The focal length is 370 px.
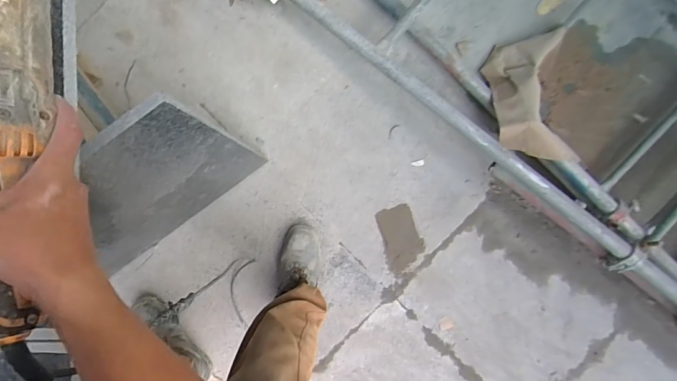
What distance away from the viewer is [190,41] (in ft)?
3.48

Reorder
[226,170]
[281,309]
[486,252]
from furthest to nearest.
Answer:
[486,252]
[226,170]
[281,309]

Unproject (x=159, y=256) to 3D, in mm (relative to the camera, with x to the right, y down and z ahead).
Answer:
(-532, 195, 1102)

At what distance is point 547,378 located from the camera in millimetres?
1136

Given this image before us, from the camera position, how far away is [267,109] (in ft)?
3.58

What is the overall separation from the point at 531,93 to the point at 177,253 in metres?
1.09

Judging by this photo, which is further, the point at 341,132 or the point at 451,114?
the point at 341,132

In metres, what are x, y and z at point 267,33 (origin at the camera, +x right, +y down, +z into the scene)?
(-0.206, -0.452, 1.070)

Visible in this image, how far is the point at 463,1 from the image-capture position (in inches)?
42.88

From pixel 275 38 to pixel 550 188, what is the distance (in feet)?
2.76

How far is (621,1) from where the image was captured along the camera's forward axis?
1.06 meters

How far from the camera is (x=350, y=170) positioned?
3.649 ft

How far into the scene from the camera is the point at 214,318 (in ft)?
3.68

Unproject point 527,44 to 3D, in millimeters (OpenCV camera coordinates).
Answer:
(537, -415, 1053)

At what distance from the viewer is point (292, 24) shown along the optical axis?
3.481 feet

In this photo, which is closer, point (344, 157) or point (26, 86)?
point (26, 86)

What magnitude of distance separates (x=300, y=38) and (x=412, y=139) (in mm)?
441

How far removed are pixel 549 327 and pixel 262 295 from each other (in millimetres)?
887

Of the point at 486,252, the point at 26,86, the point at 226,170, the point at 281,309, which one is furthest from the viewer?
the point at 486,252

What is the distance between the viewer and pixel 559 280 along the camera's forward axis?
1.15 m

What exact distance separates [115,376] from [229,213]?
0.85 m

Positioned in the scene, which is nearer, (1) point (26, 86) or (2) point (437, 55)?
(1) point (26, 86)

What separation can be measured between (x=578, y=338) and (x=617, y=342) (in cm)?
10.5
